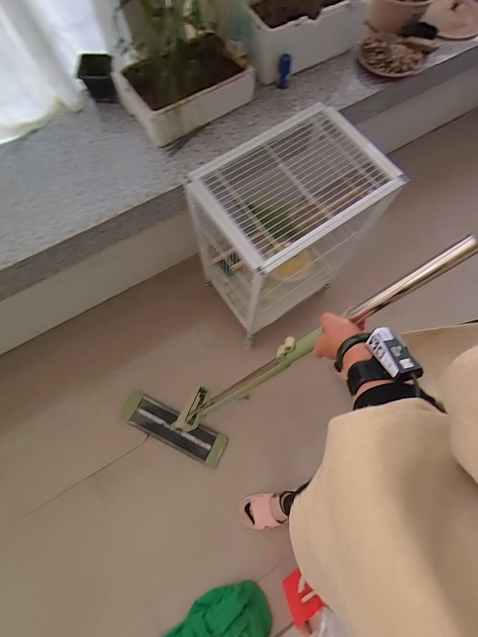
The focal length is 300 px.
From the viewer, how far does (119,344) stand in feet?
5.403

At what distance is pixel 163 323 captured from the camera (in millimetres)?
1624

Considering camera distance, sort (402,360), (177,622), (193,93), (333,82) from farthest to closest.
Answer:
(177,622), (333,82), (193,93), (402,360)

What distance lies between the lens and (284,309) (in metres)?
1.233

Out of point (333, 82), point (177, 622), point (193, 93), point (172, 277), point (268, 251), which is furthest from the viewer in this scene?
point (172, 277)

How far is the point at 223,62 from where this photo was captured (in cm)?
83.6

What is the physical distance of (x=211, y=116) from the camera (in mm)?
857

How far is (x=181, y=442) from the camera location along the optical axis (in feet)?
3.814

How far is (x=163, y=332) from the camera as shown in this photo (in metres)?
1.660

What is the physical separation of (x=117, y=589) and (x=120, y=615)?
0.075 m

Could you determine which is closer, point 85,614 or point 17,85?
point 17,85

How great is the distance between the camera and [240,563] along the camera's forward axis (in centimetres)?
117.9

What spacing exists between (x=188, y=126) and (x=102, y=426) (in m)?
1.490

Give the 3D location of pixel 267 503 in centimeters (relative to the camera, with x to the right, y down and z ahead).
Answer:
(10.3, 66.5, 107.8)

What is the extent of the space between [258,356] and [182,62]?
131.8cm

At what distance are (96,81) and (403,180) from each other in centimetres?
86.4

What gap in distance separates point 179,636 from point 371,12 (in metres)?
2.060

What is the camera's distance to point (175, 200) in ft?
2.778

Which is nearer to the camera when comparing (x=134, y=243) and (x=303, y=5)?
(x=303, y=5)

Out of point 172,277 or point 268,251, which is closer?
point 268,251

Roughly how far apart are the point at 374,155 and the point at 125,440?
168.3 centimetres

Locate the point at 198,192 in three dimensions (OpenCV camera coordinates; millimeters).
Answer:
(-92, -288, 686)

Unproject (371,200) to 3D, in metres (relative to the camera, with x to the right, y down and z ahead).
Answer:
(0.308, -0.274, 0.701)
